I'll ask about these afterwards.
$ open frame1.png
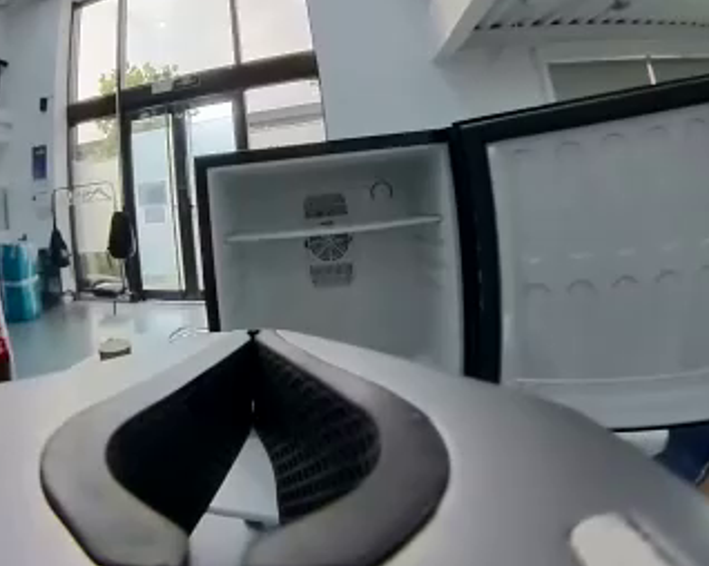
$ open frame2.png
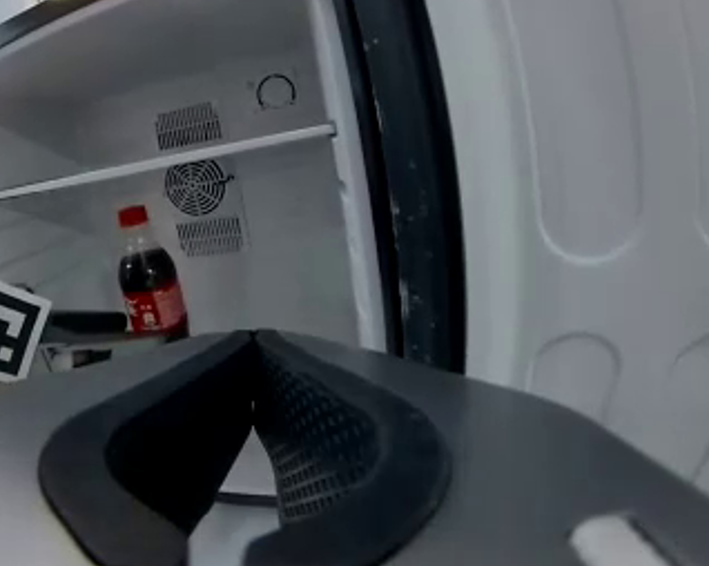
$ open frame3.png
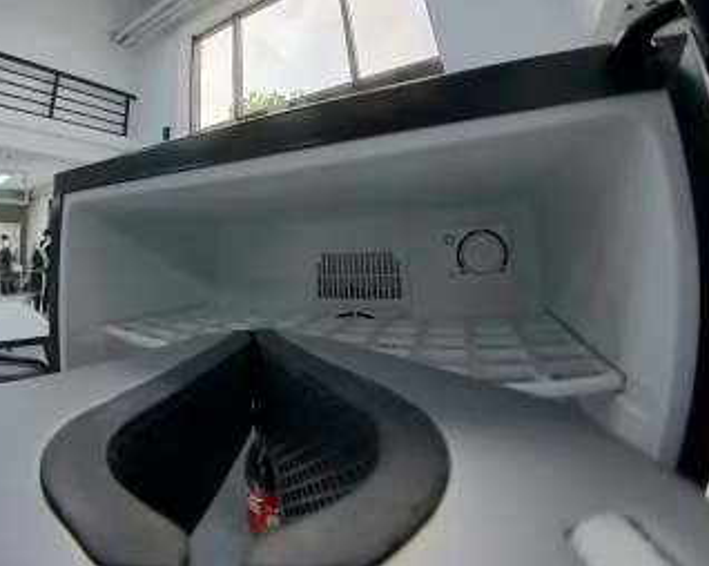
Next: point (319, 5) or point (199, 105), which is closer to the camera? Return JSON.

{"result": "point (319, 5)"}

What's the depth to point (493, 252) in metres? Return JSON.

{"result_m": 0.32}

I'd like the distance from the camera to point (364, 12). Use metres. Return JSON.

{"result_m": 2.92}

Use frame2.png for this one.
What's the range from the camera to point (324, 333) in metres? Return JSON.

{"result_m": 0.46}

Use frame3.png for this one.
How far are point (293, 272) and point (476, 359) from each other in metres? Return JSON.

{"result_m": 0.22}

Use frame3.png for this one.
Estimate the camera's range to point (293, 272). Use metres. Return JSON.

{"result_m": 0.38}

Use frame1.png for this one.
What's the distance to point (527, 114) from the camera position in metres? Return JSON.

{"result_m": 0.40}

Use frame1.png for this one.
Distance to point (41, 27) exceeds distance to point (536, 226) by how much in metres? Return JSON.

{"result_m": 1.93}

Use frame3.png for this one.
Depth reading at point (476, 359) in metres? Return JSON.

{"result_m": 0.22}

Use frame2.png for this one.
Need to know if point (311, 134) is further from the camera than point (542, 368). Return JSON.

{"result": true}

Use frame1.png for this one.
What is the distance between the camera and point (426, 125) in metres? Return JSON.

{"result_m": 3.03}

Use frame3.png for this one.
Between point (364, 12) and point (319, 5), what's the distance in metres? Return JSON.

{"result_m": 0.63}

